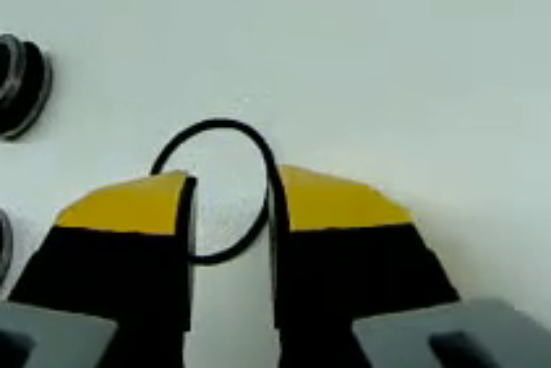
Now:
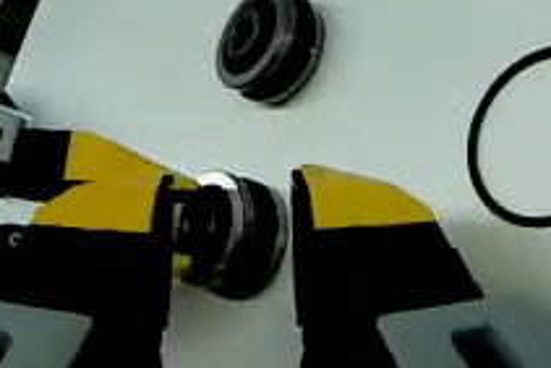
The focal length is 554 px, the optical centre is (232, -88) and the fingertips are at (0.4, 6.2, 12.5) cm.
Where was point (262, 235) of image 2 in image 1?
out of view
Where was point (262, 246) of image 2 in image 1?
out of view
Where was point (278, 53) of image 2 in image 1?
[8, 95]
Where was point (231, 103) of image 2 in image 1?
out of view
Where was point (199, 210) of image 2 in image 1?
out of view
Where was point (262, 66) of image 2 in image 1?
out of view
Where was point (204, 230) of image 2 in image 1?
out of view
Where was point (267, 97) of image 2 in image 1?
[1, 131]
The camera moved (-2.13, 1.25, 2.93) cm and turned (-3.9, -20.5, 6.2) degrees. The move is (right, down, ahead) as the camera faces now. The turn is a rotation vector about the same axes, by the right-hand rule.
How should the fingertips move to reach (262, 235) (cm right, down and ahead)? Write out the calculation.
Match in image 1: out of view, so can't triangulate
Estimated depth ~ 14.7 cm
Right of the camera ~ 0.9 cm
Down from the camera ~ 9.8 cm
Offset = (right, down, depth) - fingertips = (0.9, 9.8, 14.7) - (0.4, 6.2, 12.5) = (0.5, 3.6, 2.2) cm
If I closed now, would that point be between the fingertips? no
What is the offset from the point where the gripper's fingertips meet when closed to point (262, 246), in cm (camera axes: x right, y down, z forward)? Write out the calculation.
Match in image 1: out of view, so can't triangulate
Estimated depth ~ 14.5 cm
Right of the camera ~ 0.9 cm
Down from the camera ~ 10.1 cm
Offset = (right, down, depth) - fingertips = (0.9, 10.1, 14.5) - (0.4, 6.2, 12.5) = (0.5, 3.9, 2.0) cm
If I closed now, would that point be between the fingertips? no
